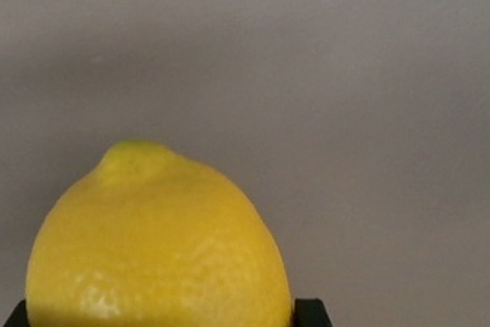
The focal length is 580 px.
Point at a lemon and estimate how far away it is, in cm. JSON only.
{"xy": [162, 302], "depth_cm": 12.3}
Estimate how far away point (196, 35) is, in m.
0.30
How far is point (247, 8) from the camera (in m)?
0.29
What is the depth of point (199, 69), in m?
0.30
